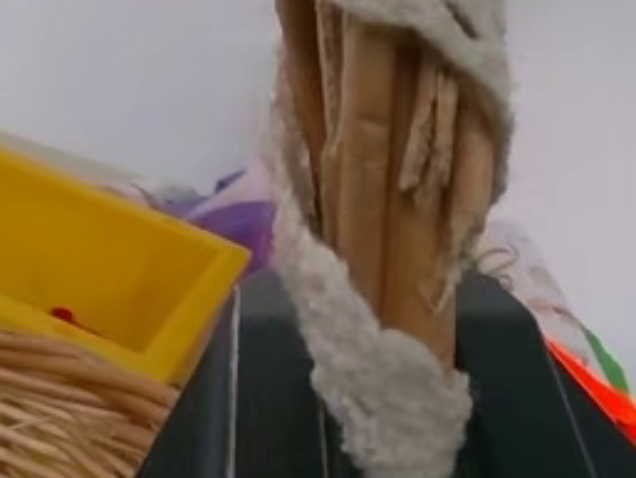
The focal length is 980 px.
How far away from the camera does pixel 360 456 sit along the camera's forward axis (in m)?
0.06

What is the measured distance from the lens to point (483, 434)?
64mm

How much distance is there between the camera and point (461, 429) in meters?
0.06

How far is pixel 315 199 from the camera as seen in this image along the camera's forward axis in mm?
64

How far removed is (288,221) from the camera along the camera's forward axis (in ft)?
0.21

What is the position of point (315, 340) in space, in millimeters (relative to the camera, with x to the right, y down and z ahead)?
(0, 6, 62)

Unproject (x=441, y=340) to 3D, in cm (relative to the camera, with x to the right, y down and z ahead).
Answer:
(0.8, 0.6, 6.3)

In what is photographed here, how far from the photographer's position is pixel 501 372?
0.222ft

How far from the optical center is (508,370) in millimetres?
68

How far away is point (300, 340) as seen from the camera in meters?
0.07

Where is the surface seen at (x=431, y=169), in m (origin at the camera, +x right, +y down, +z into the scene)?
(0.007, -0.004, 0.064)

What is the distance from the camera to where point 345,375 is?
0.200ft
